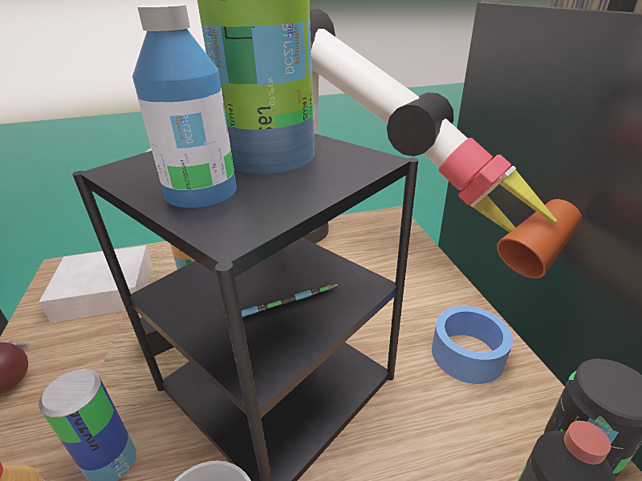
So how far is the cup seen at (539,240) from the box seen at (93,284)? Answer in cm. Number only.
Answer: 68
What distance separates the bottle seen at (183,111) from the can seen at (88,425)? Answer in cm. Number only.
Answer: 32
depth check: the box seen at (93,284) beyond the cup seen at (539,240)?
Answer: yes
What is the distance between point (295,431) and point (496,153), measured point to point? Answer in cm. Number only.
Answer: 62
